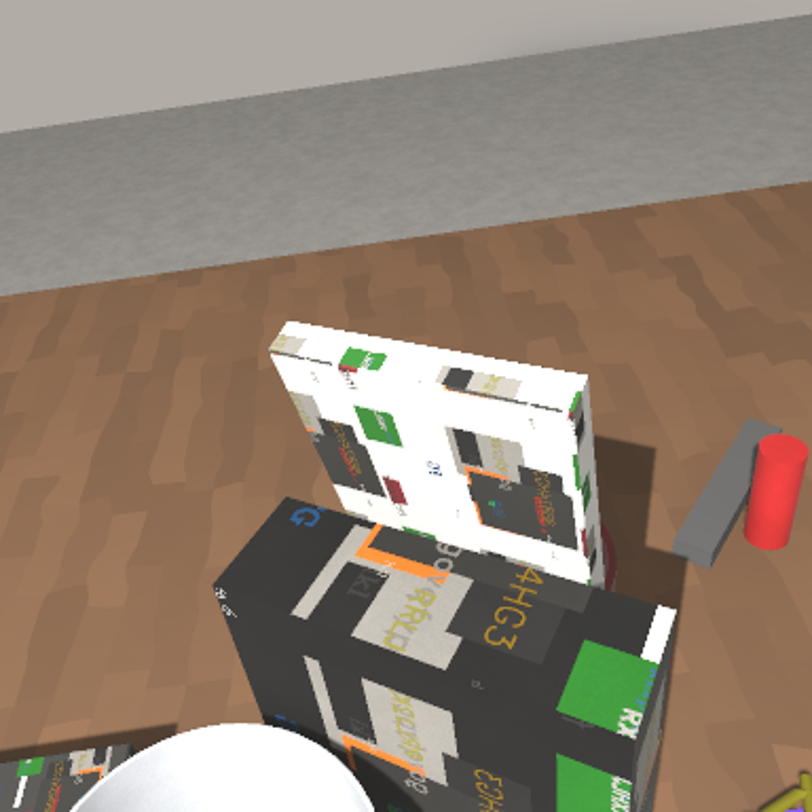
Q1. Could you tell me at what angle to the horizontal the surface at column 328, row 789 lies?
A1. About 87 deg

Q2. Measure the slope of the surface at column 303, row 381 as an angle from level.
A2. About 77 deg

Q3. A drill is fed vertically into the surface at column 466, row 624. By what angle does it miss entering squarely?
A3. About 0 deg

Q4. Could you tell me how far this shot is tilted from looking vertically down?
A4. About 53 deg

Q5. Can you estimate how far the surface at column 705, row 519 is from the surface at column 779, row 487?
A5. About 4.3 centimetres

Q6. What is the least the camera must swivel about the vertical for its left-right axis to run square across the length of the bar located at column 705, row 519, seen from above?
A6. About 41 deg

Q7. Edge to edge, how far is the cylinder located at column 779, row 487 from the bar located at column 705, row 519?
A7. About 0.5 centimetres

